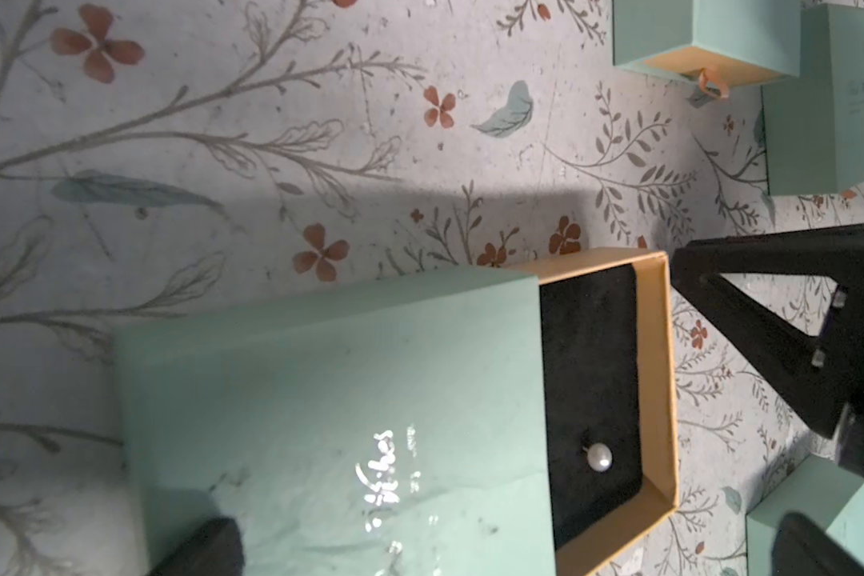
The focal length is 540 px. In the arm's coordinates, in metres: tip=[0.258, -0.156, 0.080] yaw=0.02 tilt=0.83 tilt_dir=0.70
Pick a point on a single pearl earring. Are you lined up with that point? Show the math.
Single pearl earring: pixel (601, 458)
Spot straight below the gripper: (427, 497)
Offset right in the picture ≈ 0.074 m
Offset up in the picture ≈ -0.013 m (measured parallel to the ground, though from here the point appears above the landing spot)
Picture right, in the arm's axes = (cos(yaw), sin(yaw)) = (cos(0.02), sin(0.02)) = (1.000, 0.020)
Picture up, in the arm's axes = (-sin(yaw), cos(yaw)) = (-0.020, 1.000)
Move = offset right × picture right + offset up × picture up = 0.074 × (1.000, 0.020) + (-0.013) × (-0.020, 1.000) = (0.074, -0.012) m
New position = tip + move = (0.258, -0.156) + (0.074, -0.012) = (0.332, -0.168) m
Length of the move = √(0.074² + (-0.012)²) = 0.075 m
Lined up (within 0.02 m)? 0.075 ≥ 0.02, so no
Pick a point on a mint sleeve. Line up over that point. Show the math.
Mint sleeve: pixel (333, 426)
Spot straight below the gripper: (427, 497)
Offset right in the picture ≈ -0.020 m
Offset up in the picture ≈ 0.017 m
Picture right, in the arm's axes = (cos(yaw), sin(yaw)) = (cos(0.02), sin(0.02)) = (1.000, 0.020)
Picture up, in the arm's axes = (-sin(yaw), cos(yaw)) = (-0.020, 1.000)
Move = offset right × picture right + offset up × picture up = -0.020 × (1.000, 0.020) + 0.017 × (-0.020, 1.000) = (-0.020, 0.017) m
New position = tip + move = (0.258, -0.156) + (-0.020, 0.017) = (0.238, -0.139) m
Length of the move = √((-0.020)² + 0.017²) = 0.026 m
Lined up before moving (within 0.02 m)? 0.026 ≥ 0.02, so no
